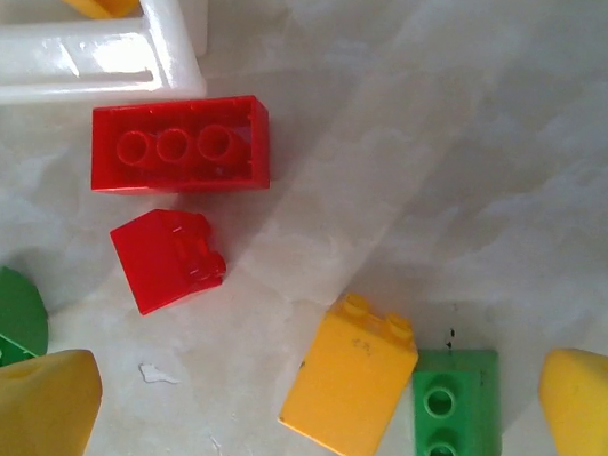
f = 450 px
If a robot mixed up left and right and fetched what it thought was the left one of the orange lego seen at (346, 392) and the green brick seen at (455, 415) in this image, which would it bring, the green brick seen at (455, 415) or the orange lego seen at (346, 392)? the green brick
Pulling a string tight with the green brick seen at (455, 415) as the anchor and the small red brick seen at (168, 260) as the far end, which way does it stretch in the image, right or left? left
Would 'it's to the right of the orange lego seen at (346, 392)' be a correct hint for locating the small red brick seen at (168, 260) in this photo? no
